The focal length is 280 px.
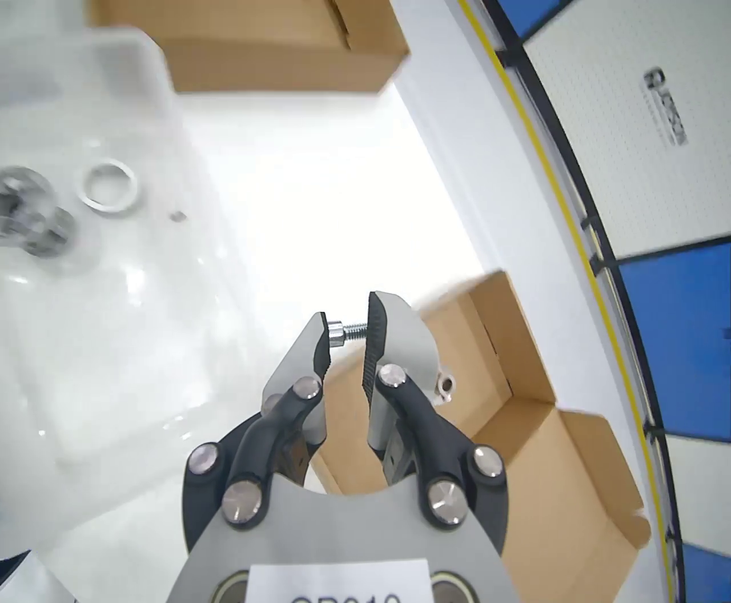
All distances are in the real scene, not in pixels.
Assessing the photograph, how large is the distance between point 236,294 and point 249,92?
0.231 metres

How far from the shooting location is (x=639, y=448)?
5.479ft

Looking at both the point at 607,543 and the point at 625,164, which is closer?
the point at 607,543

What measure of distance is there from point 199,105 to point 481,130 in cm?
143.3

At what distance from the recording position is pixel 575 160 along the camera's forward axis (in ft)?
4.351

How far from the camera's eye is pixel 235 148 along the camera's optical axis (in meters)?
0.286

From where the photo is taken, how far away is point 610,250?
1.403 meters

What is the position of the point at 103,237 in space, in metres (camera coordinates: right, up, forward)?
(-0.213, 0.050, 0.230)

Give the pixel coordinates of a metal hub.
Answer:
(28, 215)

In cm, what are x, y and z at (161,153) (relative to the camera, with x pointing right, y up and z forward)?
(-18.1, 13.5, 25.6)

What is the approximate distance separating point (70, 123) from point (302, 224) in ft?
0.716

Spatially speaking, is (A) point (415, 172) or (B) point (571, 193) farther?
(B) point (571, 193)

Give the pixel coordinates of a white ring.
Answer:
(107, 185)

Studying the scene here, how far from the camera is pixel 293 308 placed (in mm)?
293

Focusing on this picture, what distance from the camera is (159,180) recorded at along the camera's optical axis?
0.829ft

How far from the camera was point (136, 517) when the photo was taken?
22.6cm

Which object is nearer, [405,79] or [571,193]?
[405,79]

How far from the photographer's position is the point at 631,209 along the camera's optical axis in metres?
1.232

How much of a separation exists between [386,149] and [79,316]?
0.375 metres
